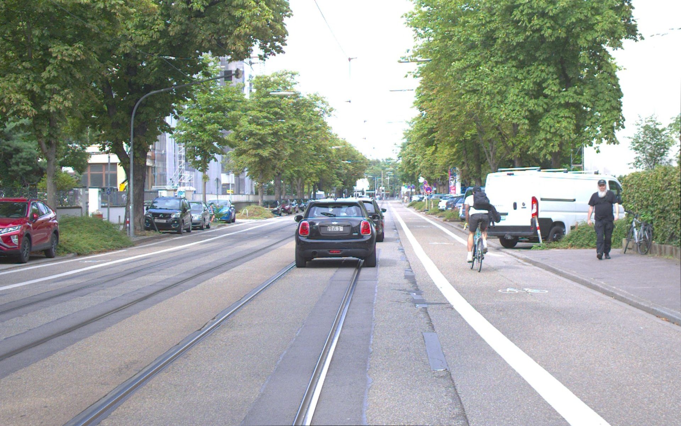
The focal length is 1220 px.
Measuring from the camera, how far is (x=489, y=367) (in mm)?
10767

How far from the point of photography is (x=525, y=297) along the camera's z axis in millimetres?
18545

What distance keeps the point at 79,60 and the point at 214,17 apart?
12149 mm

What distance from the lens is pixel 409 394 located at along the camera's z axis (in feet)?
30.6

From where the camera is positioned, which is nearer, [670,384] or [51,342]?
[670,384]

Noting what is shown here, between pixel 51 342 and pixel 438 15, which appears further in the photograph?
pixel 438 15

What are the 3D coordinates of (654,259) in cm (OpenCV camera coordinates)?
(672, 107, 2584)

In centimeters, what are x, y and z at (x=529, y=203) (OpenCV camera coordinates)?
(549, -16, 3485)

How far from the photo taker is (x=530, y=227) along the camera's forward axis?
3470 cm

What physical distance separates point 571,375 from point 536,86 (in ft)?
113

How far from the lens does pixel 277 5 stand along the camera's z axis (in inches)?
1683

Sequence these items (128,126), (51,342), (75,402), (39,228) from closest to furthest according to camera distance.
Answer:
(75,402) → (51,342) → (39,228) → (128,126)

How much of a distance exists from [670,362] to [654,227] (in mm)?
17354

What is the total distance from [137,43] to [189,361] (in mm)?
33741

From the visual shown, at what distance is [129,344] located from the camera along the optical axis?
41.1 feet

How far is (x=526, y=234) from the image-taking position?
35.0 meters

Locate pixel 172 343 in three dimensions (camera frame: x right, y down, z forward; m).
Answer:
(-1.71, 1.39, 12.57)

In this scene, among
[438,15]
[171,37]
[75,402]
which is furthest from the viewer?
[438,15]

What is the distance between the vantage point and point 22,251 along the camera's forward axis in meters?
30.4

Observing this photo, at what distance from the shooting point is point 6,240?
99.2ft

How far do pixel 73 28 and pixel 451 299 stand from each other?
21.7m

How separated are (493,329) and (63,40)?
23944 mm

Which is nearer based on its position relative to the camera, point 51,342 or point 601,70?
point 51,342
